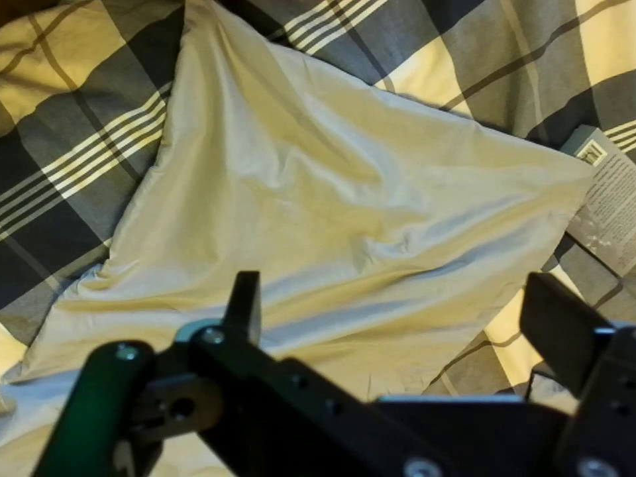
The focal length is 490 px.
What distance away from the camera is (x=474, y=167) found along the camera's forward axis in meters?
0.57

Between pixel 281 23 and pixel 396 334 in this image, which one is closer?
pixel 281 23

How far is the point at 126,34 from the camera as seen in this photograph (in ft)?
1.62

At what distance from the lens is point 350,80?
19.63 inches

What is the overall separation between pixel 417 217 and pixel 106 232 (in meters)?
0.35

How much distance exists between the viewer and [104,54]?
0.50m

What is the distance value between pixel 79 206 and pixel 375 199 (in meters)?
0.33

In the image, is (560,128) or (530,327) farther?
(560,128)

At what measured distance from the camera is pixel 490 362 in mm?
668

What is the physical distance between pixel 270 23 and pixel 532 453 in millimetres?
482

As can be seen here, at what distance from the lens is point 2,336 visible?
549mm

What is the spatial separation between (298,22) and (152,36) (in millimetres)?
150

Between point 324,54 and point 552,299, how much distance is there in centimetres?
41.3

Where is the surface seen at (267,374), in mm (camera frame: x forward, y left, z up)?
(93, 10, -26)

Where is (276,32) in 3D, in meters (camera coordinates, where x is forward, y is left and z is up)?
(0.488, 0.042, 0.207)

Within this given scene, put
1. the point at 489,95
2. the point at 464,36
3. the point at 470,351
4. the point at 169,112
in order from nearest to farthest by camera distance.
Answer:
1. the point at 169,112
2. the point at 464,36
3. the point at 489,95
4. the point at 470,351

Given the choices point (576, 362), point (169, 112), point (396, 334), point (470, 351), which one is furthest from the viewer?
point (470, 351)

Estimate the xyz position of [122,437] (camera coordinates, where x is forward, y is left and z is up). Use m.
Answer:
(0.084, 0.034, -0.035)

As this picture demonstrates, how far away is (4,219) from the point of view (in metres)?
0.51

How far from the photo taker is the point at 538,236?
1.954 ft

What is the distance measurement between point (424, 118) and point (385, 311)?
226 millimetres

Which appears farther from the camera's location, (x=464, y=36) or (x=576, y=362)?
(x=464, y=36)

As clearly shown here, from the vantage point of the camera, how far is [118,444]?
0.267 ft
